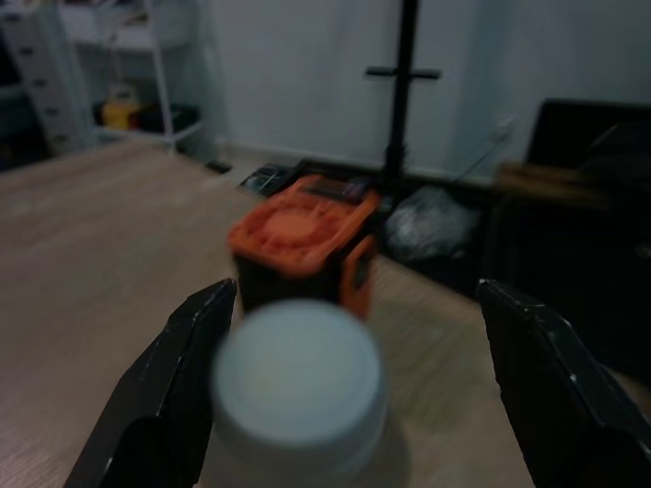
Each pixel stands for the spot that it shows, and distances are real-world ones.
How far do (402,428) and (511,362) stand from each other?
133mm

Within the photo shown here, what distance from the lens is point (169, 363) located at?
0.070 meters

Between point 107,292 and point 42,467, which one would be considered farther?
point 107,292

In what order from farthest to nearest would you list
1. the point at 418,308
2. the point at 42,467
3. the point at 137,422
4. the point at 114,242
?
1. the point at 114,242
2. the point at 418,308
3. the point at 42,467
4. the point at 137,422

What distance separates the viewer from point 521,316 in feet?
0.273

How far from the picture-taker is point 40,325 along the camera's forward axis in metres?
0.265

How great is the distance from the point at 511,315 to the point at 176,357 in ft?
0.224

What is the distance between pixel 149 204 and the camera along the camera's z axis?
0.400m

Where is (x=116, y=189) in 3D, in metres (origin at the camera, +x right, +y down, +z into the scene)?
(-0.223, -0.059, 0.429)

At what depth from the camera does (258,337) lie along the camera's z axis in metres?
0.093

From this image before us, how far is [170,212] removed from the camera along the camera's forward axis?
38.5 centimetres

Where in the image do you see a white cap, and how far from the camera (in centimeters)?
(298,371), 9.1 centimeters

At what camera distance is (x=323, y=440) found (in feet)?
0.253

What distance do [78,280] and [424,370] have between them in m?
0.258

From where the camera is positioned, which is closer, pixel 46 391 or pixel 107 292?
pixel 46 391

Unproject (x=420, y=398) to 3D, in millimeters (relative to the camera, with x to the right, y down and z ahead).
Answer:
(51, 82, 215)

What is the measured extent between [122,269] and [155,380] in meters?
0.277

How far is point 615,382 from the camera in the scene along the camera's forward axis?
67 millimetres
